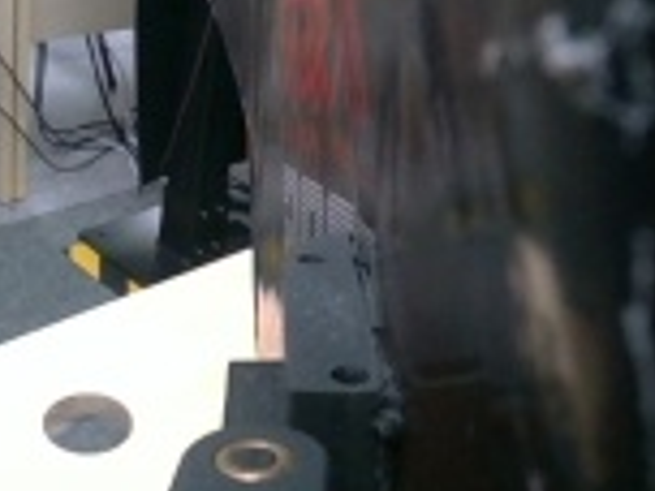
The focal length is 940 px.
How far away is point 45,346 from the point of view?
56.4 centimetres

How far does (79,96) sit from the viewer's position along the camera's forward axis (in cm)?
209.3

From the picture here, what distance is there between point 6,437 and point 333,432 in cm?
44.9

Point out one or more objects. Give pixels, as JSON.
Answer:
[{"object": "magazine", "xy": [575, 239]}]

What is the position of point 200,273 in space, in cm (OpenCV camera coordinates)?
(-9.1, 2.0, 66.4)

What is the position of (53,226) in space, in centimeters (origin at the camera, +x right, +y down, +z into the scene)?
(-53.5, -3.7, 180.5)

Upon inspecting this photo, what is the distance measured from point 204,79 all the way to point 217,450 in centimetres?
153.9

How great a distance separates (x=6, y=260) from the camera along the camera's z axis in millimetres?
1672

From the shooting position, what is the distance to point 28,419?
50.7cm

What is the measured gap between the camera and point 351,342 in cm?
9.5

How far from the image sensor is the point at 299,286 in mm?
107

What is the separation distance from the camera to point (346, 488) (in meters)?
0.089

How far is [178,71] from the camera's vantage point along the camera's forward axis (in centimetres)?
160.3
